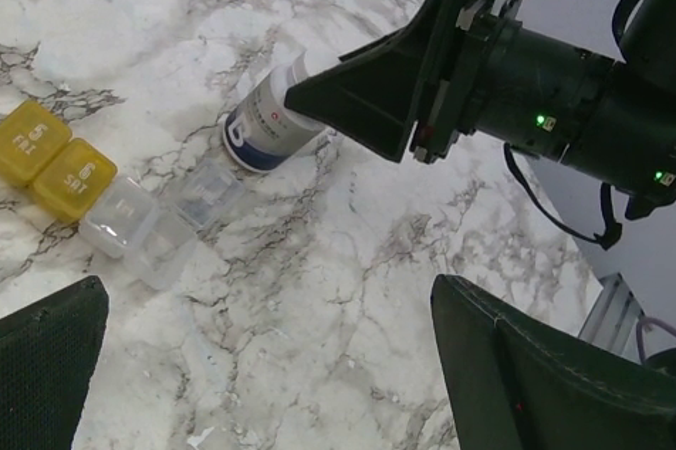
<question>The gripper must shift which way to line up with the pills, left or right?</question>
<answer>Left</answer>
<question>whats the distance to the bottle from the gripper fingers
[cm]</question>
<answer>22.8 centimeters</answer>
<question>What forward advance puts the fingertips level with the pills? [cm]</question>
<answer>11.9 centimeters</answer>
